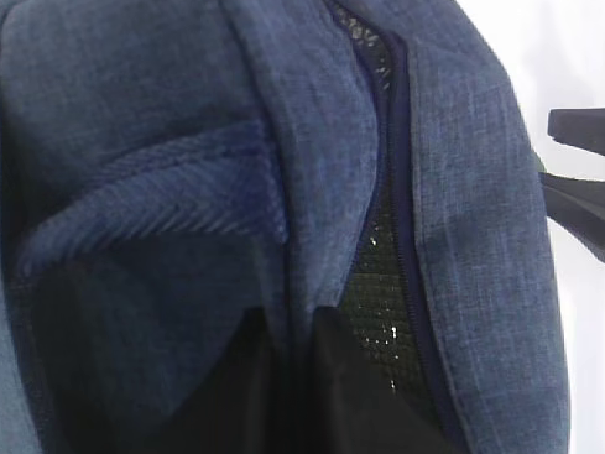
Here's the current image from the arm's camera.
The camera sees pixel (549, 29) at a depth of 21 inches.
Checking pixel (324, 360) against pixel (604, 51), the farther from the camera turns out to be pixel (604, 51).
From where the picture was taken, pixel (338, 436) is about 3 inches away.
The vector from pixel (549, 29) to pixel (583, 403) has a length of 13 inches.
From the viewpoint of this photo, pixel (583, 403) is 21 inches away.
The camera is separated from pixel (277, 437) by 4 inches.
